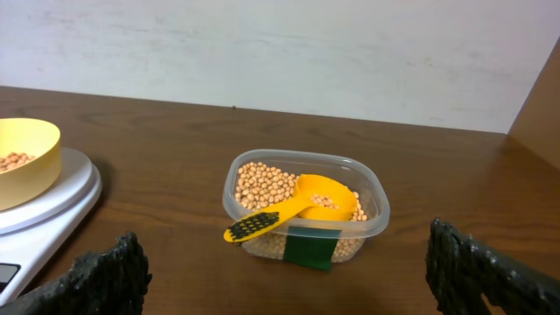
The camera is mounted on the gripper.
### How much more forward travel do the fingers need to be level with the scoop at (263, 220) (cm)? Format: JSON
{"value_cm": 11.2}

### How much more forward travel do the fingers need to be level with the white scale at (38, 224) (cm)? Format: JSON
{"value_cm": 14.2}

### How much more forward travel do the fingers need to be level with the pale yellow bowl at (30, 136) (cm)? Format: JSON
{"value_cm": 21.7}

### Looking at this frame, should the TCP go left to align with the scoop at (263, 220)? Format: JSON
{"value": true}

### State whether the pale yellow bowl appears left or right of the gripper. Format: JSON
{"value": "left"}

